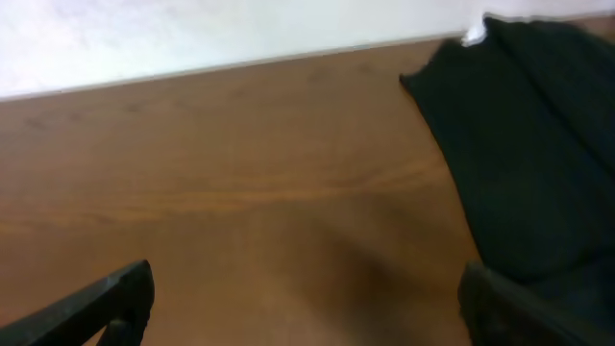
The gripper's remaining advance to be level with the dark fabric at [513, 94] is thirteen inches.
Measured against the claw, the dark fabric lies right.
